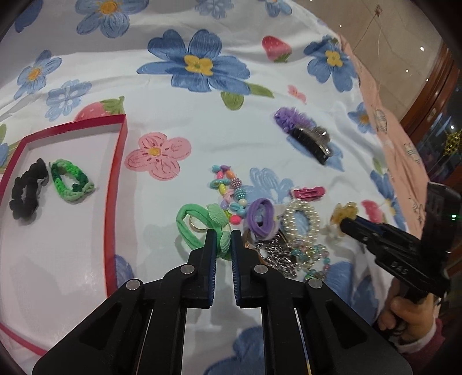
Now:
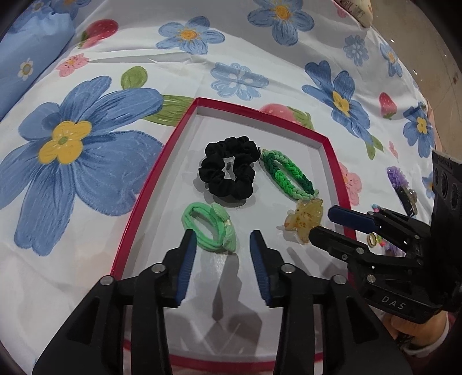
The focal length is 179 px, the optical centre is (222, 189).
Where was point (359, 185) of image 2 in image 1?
[183, 150]
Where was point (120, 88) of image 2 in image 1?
out of view
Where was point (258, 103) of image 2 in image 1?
[75, 112]
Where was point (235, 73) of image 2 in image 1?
[63, 92]
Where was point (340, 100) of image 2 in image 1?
[196, 62]
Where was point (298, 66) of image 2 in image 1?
[139, 49]
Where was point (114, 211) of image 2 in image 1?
out of view
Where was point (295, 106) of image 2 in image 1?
[111, 96]
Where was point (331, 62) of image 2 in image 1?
[179, 28]
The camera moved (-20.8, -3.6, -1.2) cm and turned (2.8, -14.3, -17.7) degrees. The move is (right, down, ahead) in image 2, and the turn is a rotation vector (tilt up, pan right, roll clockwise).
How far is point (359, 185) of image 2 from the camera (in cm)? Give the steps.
Same point in image 1: (183, 150)
Lens distortion: too large to triangulate
Depth ~ 23.8 cm
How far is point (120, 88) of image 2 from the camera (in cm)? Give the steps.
Same point in image 1: out of view, so can't triangulate
Depth ~ 21.1 cm
